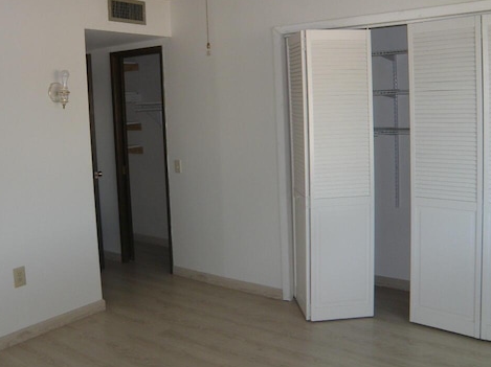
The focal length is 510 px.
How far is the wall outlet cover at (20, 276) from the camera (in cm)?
342.9
